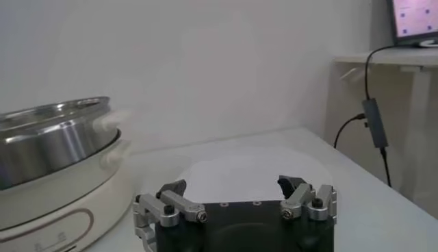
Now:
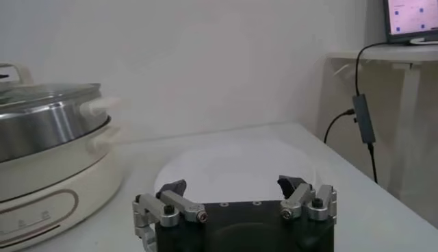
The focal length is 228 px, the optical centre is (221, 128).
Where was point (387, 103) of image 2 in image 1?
[396, 105]
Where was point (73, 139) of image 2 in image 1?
[86, 157]
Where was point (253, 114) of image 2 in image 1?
[260, 121]
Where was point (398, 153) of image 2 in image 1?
[410, 156]
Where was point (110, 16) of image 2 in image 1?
[115, 28]
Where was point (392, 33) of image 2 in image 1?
[399, 35]
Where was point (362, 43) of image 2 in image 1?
[367, 46]
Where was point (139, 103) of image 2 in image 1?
[146, 114]
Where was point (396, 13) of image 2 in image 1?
[402, 15]
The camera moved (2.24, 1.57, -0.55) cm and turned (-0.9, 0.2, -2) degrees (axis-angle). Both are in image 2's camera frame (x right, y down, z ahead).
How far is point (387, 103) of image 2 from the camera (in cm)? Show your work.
Same point in image 1: (396, 105)
Lens distortion: small
Corrected for the turn = (396, 105) rotated by (0.9, -0.2, 2) degrees = (396, 108)
Parallax in x = 396 - 387 = 9 px, too small to triangulate
Depth ≈ 64.2 cm
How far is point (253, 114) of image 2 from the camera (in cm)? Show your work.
Same point in image 1: (260, 121)
Lens distortion: small
Corrected for the turn = (260, 121) rotated by (0.9, -0.2, 2) degrees = (259, 119)
Parallax in x = 259 - 253 = 6 px, too small to triangulate
Depth ≈ 76.7 cm
